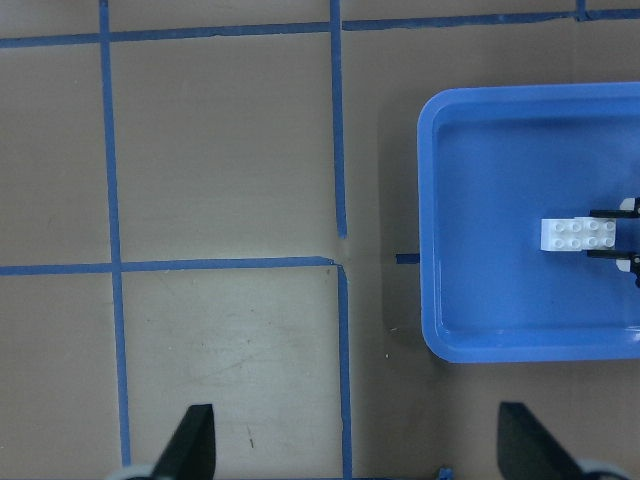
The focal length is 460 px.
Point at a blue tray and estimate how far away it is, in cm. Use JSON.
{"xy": [512, 157], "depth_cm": 47.2}
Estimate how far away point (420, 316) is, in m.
0.48
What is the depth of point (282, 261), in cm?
48.7
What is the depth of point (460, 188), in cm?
47.6
